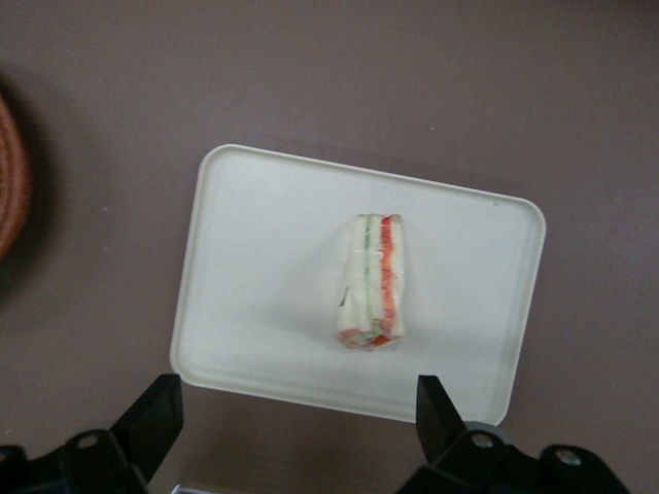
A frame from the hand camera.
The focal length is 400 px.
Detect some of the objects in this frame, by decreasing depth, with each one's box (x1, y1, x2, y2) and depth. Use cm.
white plastic tray: [171, 145, 545, 424]; 43.5 cm
wrapped sandwich: [337, 214, 405, 350]; 42.3 cm
brown woven basket: [0, 96, 31, 257]; 37.6 cm

